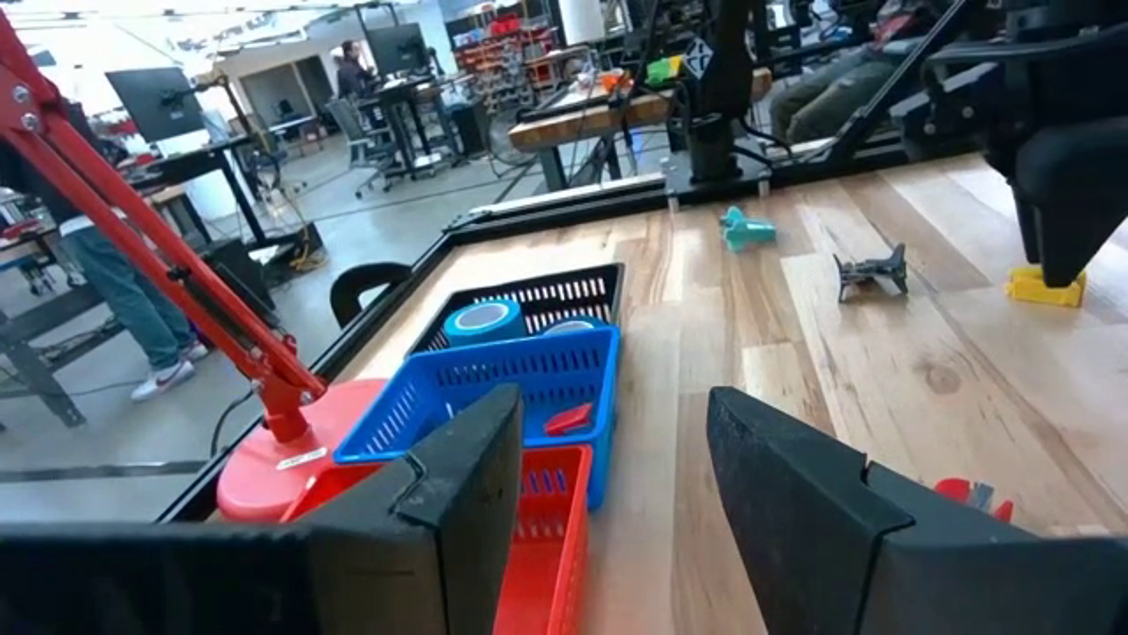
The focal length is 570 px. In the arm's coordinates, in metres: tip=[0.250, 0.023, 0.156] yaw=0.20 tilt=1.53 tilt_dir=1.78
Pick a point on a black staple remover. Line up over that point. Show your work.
Black staple remover: at (875, 270)
Going straight down, the gripper lands: below the picture
Gap right in the picture ≈ 0.204 m
Gap up in the picture ≈ 0.332 m
Picture right, in the arm's axes = (cos(yaw), sin(yaw)) = (cos(0.20), sin(0.20)) = (0.980, 0.199)
Picture up, in the arm's axes = (-sin(yaw), cos(yaw)) = (-0.199, 0.980)
Move = gap right * picture right + gap up * picture up = 0.204 * (0.980, 0.199) + 0.332 * (-0.199, 0.980) = (0.134, 0.366) m
Goal = tip + move = (0.250, 0.023) + (0.134, 0.366) = (0.384, 0.389) m
Length of the move = sqrt(0.134^2 + 0.366^2) = 0.390 m
Lined up already (within 0.02 m)? 0.390 >= 0.02, so no
